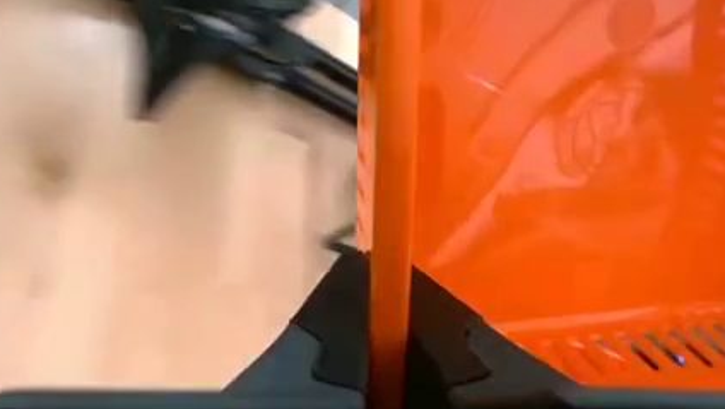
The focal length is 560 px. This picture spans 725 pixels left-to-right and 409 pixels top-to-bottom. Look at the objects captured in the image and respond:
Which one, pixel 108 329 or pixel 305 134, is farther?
pixel 305 134

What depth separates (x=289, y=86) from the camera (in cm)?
63.9

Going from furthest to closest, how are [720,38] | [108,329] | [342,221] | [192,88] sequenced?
1. [342,221]
2. [192,88]
3. [108,329]
4. [720,38]

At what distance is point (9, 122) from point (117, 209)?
4.03 inches

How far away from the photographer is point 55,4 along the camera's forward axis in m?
0.45

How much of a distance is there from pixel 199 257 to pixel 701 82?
1.228 feet

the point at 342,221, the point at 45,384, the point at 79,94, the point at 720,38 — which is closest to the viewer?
the point at 720,38

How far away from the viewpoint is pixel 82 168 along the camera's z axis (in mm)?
417

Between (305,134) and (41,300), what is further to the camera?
(305,134)

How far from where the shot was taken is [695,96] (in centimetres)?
22.9

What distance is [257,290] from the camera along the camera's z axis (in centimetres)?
50.1

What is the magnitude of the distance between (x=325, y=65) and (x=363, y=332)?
604 mm

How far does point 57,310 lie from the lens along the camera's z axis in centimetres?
36.5

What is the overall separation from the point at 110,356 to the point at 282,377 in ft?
1.22

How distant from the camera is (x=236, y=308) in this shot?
18.79 inches

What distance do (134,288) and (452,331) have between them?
388 mm

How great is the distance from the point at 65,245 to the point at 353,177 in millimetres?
358

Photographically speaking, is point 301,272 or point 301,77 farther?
point 301,77

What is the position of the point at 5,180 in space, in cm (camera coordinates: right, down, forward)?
(-25.6, -1.7, 37.0)

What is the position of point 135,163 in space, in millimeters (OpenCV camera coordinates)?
(-194, -35, 455)

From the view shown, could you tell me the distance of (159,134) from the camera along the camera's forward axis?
48.4 cm

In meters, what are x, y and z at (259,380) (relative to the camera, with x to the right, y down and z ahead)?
(-0.012, 0.020, 0.061)

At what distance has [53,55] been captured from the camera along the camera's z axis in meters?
0.43
